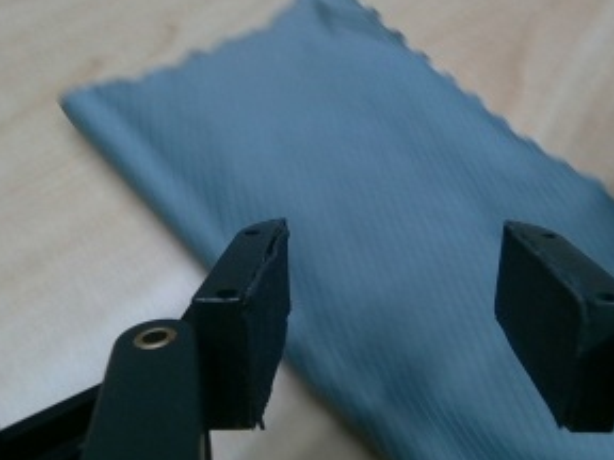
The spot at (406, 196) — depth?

Roughly 153 millimeters

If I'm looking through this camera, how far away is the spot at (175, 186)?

Roughly 156 millimeters

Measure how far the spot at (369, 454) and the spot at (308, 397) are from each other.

Roughly 21 millimeters

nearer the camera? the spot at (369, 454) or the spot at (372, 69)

The spot at (369, 454)

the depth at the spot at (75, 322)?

Roughly 133 millimeters

